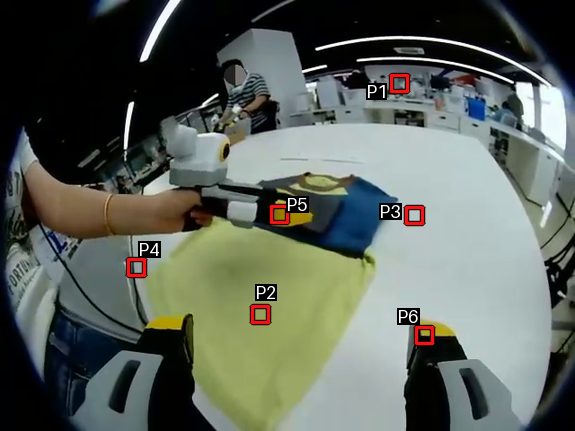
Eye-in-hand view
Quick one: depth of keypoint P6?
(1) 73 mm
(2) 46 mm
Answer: 1
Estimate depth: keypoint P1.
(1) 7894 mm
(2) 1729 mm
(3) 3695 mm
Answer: 3
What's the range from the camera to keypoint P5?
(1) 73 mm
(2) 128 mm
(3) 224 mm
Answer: 3
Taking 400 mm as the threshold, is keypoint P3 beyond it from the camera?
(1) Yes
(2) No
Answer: 2
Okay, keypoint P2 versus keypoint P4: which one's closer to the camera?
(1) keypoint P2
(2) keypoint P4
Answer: 1
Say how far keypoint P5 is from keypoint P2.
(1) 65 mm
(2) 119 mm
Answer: 2
